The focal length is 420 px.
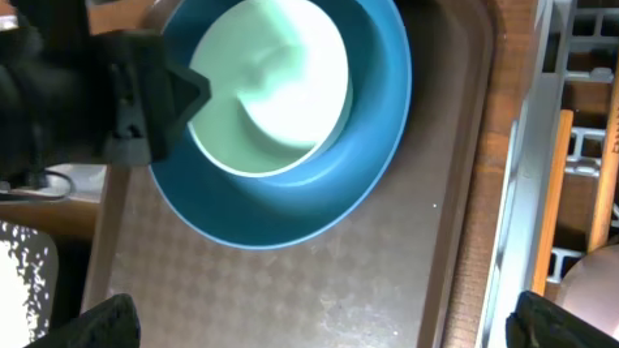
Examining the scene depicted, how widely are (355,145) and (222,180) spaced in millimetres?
109

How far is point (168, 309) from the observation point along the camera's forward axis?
351mm

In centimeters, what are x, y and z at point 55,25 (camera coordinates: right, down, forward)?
(-11.4, -6.6, 19.0)

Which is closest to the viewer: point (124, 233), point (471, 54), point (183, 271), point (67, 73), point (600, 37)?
point (67, 73)

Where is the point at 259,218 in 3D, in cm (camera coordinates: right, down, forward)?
(-3.5, 3.2, 30.2)

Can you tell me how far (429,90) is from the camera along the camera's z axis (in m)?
0.277

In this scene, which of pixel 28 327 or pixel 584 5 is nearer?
pixel 584 5

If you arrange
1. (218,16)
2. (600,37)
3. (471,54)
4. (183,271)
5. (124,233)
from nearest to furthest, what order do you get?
(600,37)
(471,54)
(218,16)
(183,271)
(124,233)

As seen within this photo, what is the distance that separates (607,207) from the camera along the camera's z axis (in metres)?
0.211

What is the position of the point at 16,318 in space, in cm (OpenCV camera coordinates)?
(-28.9, 14.3, 41.7)

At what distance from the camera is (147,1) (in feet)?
1.303

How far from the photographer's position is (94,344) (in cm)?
7.8

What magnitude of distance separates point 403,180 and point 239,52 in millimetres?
151

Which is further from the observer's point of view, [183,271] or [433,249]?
[183,271]

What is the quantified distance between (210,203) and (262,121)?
0.072 m

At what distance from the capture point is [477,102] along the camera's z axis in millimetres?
261

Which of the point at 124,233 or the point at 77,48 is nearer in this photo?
the point at 77,48

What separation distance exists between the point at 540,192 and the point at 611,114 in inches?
3.71

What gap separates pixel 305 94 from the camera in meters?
0.304

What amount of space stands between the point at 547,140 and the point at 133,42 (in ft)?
0.604

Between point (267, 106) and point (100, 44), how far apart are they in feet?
0.434

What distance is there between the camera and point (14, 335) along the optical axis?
415mm

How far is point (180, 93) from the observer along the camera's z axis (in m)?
0.247
